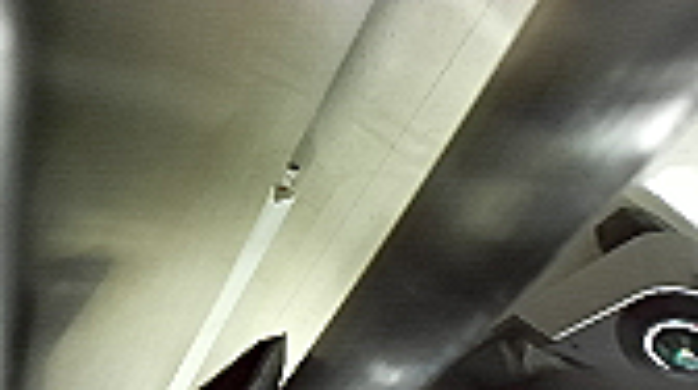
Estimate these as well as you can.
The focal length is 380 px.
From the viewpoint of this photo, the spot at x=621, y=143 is 10 cm away.
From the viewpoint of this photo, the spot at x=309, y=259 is 88 cm away.
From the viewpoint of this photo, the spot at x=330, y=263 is 88 cm away.
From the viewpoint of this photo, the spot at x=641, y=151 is 10 cm away.
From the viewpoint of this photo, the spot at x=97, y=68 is 14 cm away.
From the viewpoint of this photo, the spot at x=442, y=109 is 73 cm away.
